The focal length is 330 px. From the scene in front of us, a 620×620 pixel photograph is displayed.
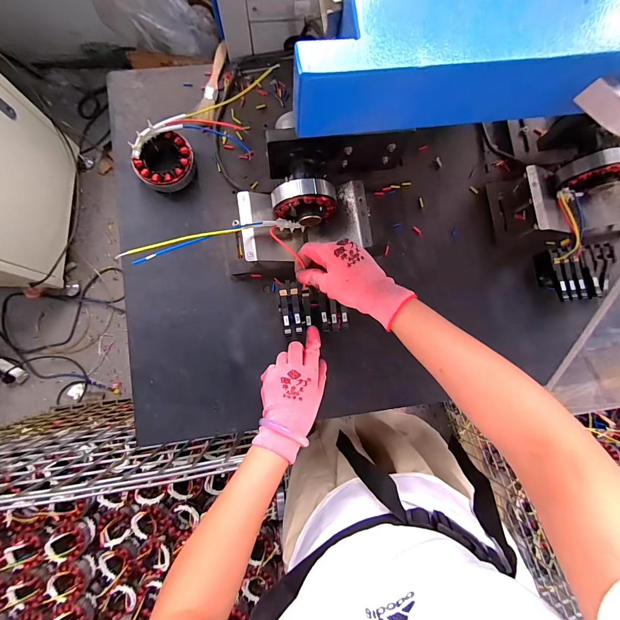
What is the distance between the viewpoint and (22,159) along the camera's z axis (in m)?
0.960

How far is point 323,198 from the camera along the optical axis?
0.426 meters

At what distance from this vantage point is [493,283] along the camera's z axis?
0.532 meters

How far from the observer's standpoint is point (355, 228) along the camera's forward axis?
468 millimetres

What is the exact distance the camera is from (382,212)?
53.8cm

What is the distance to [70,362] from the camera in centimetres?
123.8

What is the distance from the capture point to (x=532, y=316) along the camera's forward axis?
0.533 metres

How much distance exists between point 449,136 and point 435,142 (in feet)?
0.083

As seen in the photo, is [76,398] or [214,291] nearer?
[214,291]

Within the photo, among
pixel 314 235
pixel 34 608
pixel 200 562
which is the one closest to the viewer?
pixel 200 562

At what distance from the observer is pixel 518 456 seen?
0.975ft

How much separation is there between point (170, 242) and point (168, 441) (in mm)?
292

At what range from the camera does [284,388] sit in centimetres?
42.5

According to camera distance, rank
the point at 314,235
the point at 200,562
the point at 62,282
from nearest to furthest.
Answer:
1. the point at 200,562
2. the point at 314,235
3. the point at 62,282

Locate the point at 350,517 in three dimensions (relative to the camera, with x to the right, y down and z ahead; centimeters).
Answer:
(5.1, 26.4, 41.6)

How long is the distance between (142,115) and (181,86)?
8.2cm

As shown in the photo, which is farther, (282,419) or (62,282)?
(62,282)

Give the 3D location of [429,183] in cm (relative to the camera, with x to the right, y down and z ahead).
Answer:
(20.0, -21.3, 54.9)

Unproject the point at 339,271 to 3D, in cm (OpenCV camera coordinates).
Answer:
(3.3, -4.4, 37.0)

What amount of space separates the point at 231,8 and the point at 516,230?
537 mm

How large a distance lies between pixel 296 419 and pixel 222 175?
38.9 cm

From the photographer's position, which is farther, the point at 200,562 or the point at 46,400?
the point at 46,400

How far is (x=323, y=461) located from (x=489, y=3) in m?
0.706
